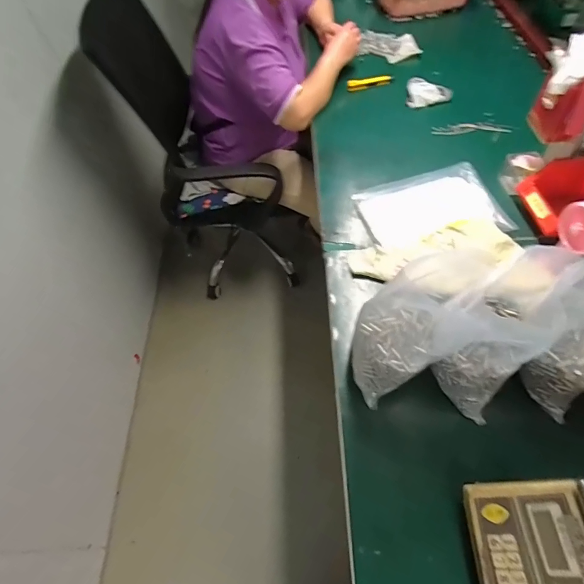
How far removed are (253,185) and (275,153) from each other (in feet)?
0.49

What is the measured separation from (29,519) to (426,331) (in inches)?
34.80

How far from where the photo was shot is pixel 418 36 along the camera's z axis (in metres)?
1.11

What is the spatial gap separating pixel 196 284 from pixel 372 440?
1213mm

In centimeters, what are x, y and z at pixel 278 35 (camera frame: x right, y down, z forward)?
(-3.4, -64.4, 95.5)

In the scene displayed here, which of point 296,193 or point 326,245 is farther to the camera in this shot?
point 296,193

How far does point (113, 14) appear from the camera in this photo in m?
0.86

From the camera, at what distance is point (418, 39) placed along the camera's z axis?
1.10m

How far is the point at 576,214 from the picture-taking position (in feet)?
1.82

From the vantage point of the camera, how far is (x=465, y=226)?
68.5cm

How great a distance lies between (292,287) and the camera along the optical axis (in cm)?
162.1

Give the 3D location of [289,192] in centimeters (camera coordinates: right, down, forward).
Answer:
(-0.6, -29.0, 110.7)

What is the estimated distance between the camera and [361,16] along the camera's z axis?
1428 mm

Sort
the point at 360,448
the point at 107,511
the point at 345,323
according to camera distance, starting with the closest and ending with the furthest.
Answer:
the point at 360,448
the point at 345,323
the point at 107,511

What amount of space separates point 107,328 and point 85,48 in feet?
2.10

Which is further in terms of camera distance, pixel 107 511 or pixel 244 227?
pixel 244 227

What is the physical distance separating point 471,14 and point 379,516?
138.9cm

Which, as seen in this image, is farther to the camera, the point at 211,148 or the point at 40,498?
the point at 211,148

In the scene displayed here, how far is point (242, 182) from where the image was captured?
4.088 feet

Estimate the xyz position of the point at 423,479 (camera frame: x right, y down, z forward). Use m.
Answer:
(0.171, 0.243, 0.493)

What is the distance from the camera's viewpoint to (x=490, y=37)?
107.7cm

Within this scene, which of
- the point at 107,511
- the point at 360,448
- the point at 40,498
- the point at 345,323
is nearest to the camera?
the point at 360,448

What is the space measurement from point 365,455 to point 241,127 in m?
0.96
